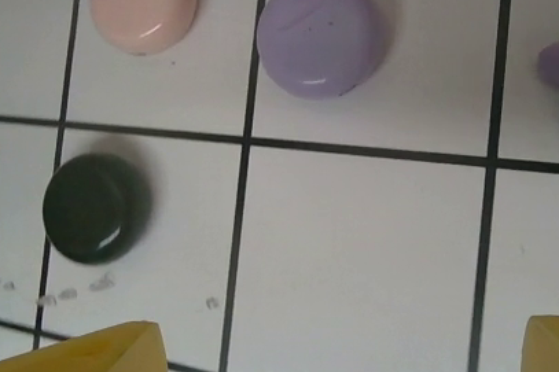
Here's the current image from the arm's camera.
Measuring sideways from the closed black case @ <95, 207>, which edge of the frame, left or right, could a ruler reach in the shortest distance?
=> left
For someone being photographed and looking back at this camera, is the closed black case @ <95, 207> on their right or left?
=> right
